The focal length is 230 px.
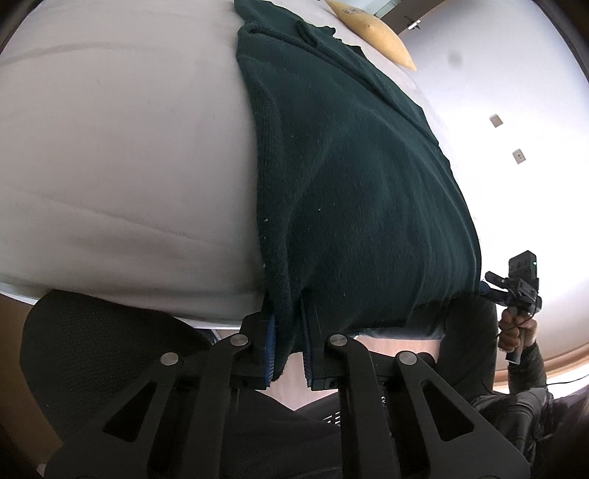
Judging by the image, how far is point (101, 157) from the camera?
0.09m

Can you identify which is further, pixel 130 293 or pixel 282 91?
pixel 282 91

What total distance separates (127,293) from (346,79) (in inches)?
12.75

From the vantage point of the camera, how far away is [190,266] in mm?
122

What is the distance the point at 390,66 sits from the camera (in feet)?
1.99

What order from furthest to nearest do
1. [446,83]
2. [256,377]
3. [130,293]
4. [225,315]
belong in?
[446,83] > [225,315] > [130,293] > [256,377]

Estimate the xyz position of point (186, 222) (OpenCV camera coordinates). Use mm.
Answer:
(-59, -9, 121)

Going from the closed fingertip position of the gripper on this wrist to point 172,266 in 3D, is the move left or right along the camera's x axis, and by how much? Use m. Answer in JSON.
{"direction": "left", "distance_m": 0.065}

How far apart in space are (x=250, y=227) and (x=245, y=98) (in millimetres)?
102

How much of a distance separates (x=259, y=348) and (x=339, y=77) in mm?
298

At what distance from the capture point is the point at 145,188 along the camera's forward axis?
108 millimetres

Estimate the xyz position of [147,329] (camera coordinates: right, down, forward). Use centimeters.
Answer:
(-7.6, 4.9, 9.8)

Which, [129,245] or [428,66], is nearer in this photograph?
[129,245]

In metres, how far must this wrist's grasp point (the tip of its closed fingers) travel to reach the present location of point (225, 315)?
0.04

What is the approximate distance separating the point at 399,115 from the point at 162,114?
1.198 feet

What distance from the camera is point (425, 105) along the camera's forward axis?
632mm

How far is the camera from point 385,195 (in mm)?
182

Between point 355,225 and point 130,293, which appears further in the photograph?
point 355,225

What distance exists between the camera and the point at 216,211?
0.432 feet

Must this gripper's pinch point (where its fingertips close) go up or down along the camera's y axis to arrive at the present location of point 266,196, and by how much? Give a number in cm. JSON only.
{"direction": "up", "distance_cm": 5.9}

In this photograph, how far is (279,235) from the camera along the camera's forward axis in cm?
12.5

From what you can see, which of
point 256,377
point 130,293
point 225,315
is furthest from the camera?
point 225,315

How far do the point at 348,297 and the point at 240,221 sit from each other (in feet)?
0.29

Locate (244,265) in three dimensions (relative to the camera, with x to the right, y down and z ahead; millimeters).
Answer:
(-27, 17, 137)

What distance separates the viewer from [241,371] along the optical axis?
6.5cm

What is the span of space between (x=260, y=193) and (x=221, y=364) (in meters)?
0.09

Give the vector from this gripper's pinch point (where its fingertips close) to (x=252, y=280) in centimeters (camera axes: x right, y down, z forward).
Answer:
(-2.2, -0.9, 0.9)
